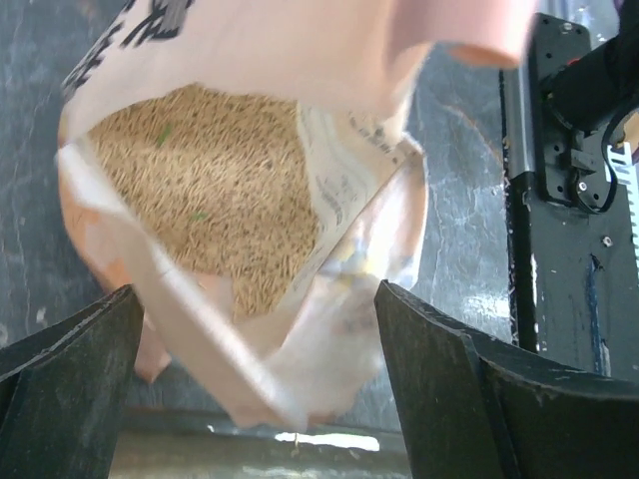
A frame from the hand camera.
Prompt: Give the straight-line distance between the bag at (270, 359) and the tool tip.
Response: 2.4 centimetres

